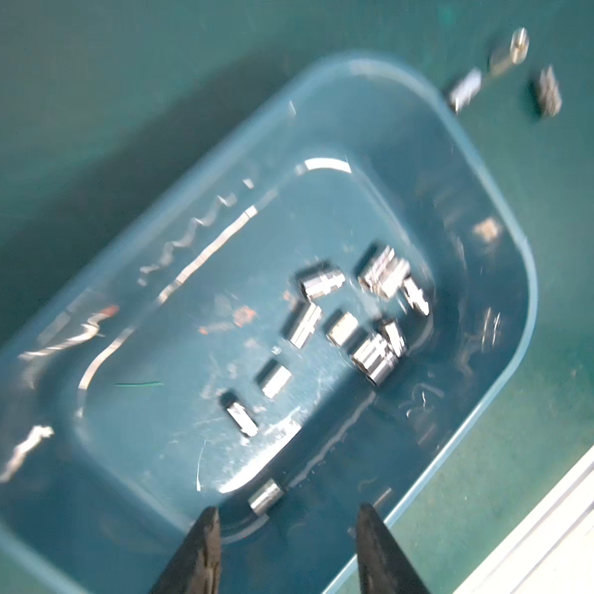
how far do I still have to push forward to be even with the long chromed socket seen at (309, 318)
11.6 cm
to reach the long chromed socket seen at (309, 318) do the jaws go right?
yes
